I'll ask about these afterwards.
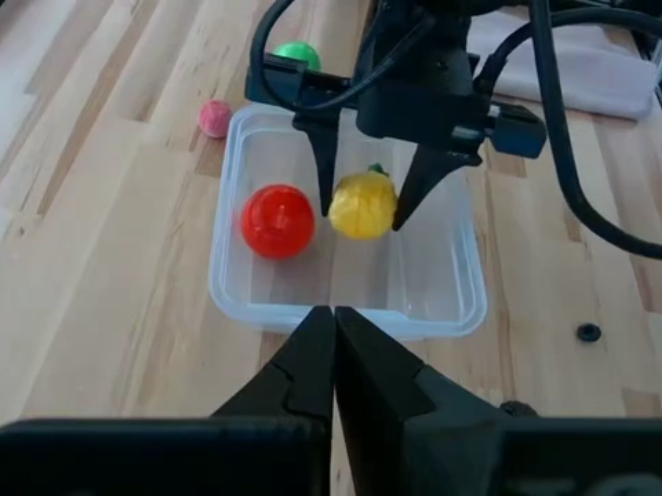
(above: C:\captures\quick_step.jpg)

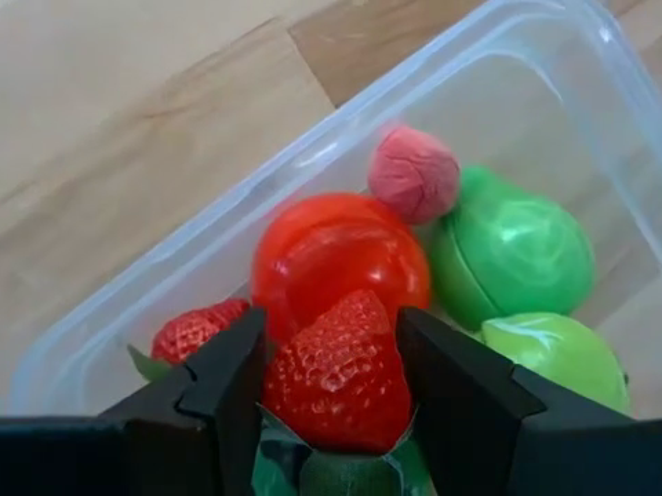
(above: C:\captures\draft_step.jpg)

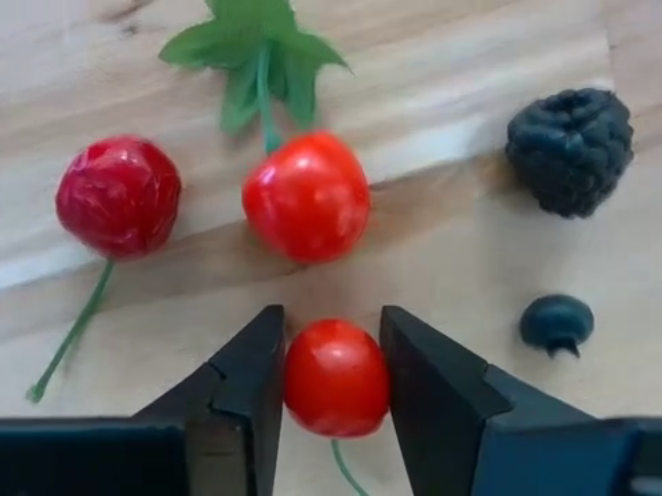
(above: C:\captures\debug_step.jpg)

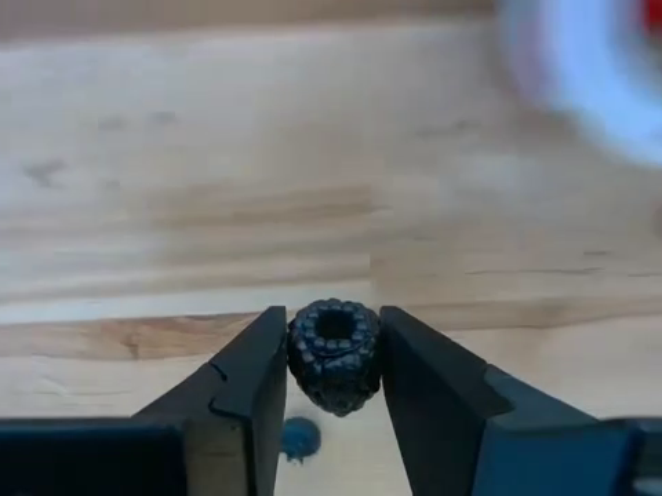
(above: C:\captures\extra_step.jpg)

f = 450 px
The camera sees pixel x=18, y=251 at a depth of 140mm.
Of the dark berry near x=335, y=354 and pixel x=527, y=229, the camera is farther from pixel x=527, y=229.
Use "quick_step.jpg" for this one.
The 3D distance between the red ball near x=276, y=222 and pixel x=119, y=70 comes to 244mm.
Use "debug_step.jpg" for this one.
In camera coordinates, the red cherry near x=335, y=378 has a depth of 91mm.
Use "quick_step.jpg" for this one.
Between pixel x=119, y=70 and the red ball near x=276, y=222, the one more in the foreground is the red ball near x=276, y=222.
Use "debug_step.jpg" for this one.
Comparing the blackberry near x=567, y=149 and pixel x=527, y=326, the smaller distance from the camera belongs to the blackberry near x=567, y=149.
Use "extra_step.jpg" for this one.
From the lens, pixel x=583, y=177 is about 147mm away.
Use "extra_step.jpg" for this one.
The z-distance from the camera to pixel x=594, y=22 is 136mm.
